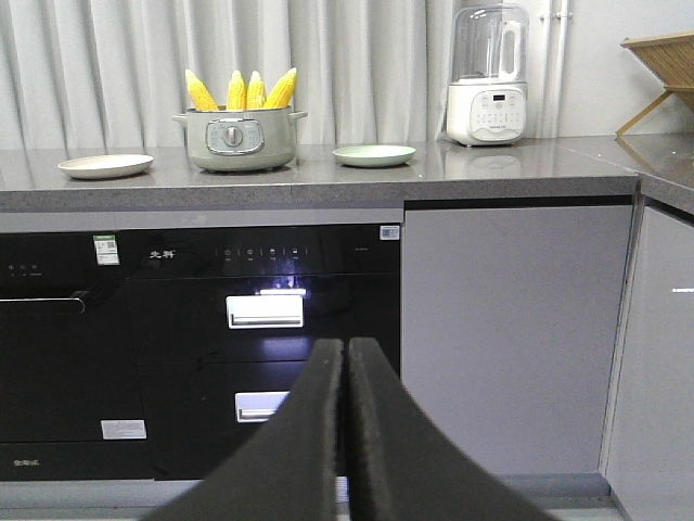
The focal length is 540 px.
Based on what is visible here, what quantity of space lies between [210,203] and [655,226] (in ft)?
2.812

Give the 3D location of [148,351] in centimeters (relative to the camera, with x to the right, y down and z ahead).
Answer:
(-43.7, 23.4, 118.7)

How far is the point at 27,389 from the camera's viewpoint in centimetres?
120.8

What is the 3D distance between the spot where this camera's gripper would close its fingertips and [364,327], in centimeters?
107.6

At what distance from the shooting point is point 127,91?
5.339ft

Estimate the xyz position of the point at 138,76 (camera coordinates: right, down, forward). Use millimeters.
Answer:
(-631, -509, 1638)

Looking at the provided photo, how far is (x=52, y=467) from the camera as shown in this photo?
1.284 m

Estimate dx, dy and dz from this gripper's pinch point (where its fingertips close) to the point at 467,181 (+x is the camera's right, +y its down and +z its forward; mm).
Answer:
(241, -155, 953)

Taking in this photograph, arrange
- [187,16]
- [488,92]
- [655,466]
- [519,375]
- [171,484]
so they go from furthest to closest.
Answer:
[187,16] > [488,92] > [171,484] > [519,375] > [655,466]

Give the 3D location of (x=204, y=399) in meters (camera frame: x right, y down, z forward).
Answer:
(-0.324, 0.353, 1.227)

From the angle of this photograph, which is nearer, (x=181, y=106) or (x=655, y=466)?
(x=655, y=466)

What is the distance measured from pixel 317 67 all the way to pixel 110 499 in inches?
50.49

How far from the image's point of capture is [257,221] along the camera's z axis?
1.108 meters

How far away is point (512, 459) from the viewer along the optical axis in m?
1.300

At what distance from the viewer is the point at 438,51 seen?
5.216 feet

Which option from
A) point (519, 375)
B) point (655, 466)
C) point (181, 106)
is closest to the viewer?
point (655, 466)

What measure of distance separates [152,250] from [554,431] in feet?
3.226

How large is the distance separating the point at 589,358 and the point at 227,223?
829mm

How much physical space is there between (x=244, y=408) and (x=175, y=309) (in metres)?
0.284

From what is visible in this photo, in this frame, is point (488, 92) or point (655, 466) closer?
point (655, 466)

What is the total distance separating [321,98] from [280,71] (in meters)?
0.144

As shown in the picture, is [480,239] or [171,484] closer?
[480,239]

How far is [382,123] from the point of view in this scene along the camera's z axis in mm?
1657

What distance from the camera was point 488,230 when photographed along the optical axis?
3.616ft

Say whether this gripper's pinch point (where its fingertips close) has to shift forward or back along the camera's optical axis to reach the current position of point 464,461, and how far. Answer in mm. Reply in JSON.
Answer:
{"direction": "back", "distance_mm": 49}

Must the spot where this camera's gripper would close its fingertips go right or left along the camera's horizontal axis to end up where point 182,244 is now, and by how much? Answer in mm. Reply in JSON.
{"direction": "left", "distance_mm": 343}

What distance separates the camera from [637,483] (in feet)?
3.646
